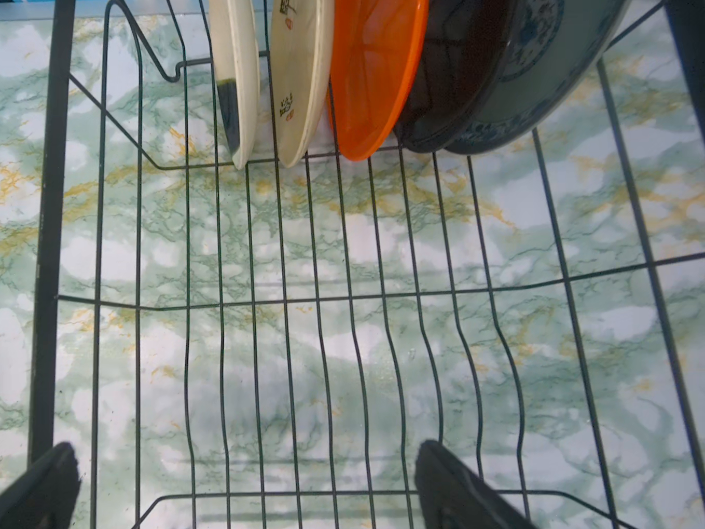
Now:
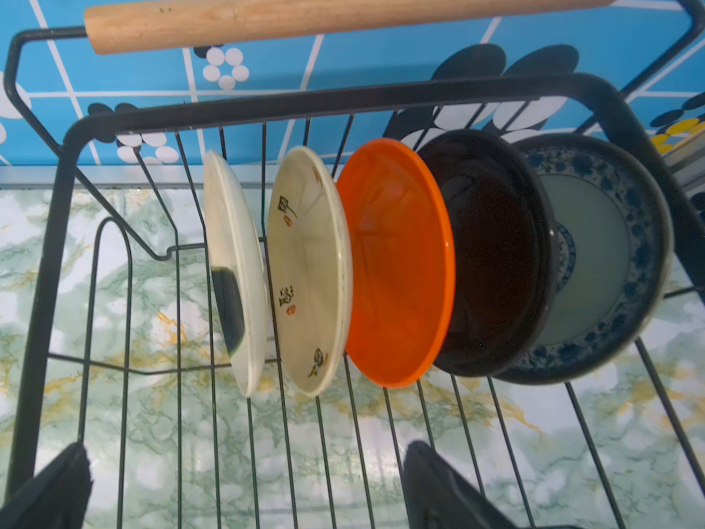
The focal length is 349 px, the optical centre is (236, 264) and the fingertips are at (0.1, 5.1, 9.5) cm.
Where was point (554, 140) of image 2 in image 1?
out of view
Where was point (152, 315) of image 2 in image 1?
[164, 131]
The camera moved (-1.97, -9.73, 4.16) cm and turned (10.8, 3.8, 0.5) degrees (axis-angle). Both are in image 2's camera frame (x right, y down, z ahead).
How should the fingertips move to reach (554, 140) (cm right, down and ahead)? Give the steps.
Same point in image 1: out of view, so can't triangulate
Depth ≈ 21.3 cm
Right of the camera ≈ 19.4 cm
Down from the camera ≈ -7.1 cm
From the fingertips = (right, down, depth) − fingertips = (19.4, -7.1, 21.3) − (0.1, 5.1, 9.5) = (19.3, -12.2, 11.8) cm
Between the fingers? no
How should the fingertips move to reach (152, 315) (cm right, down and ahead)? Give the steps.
Same point in image 1: (164, 131)
Lens distortion: small, but non-square pixels can throw off triangulation
Depth ≈ 31.0 cm
Right of the camera ≈ -7.5 cm
Down from the camera ≈ 4.3 cm
From the fingertips = (right, down, depth) − fingertips = (-7.5, 4.3, 31.0) − (0.1, 5.1, 9.5) = (-7.6, -0.8, 21.5) cm
Between the fingers? no
